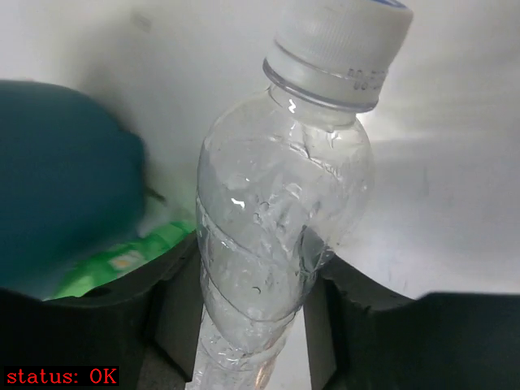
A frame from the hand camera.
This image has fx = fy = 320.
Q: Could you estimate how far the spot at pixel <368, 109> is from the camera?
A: 211mm
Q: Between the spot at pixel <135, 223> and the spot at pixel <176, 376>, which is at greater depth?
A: The spot at pixel <135, 223>
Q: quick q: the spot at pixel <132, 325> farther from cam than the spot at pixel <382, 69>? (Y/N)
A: N
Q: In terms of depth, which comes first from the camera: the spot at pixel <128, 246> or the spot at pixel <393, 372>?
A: The spot at pixel <393, 372>
